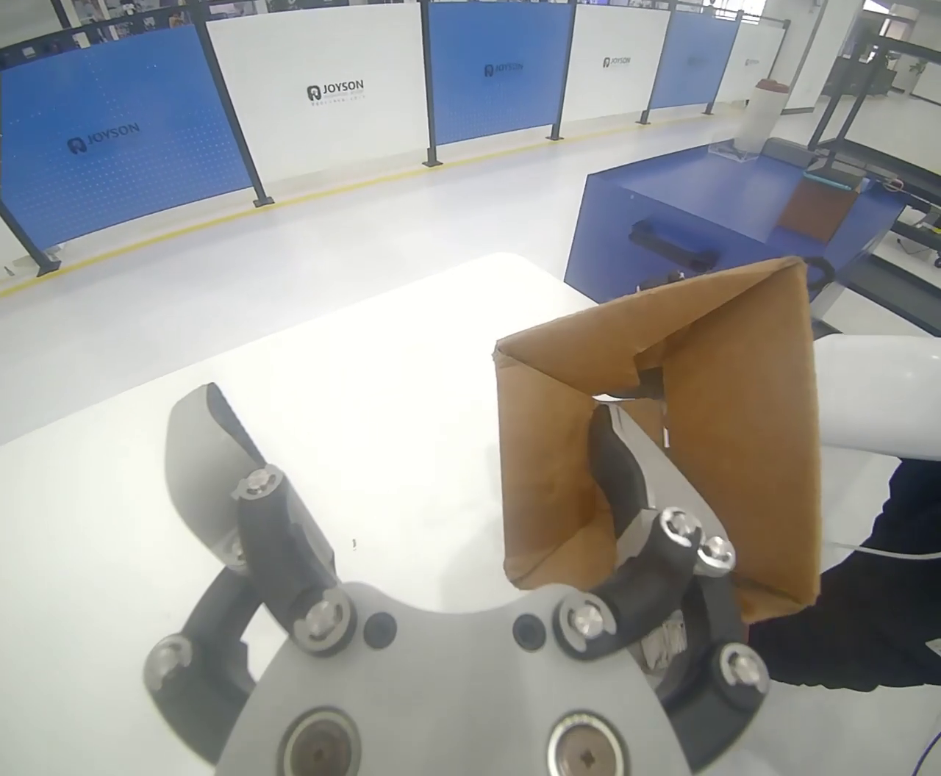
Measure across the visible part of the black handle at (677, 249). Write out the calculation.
Physical size ≈ 14.3 cm
Opposite edges: (631, 229), (715, 266)
Apparent size = √((715 - 631)² + (266 - 229)²) = 92 px
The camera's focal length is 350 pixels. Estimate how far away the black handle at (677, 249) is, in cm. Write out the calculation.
Distance = focal length · physical size / apparent size = 350 · 14.3 / 92 = 54.4 cm
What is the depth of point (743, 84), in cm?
400.4
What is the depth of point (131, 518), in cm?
37.6
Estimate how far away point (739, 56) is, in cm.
370.1
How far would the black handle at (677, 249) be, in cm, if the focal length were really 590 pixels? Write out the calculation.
Distance = focal length · physical size / apparent size = 590 · 14.3 / 92 = 91.7 cm
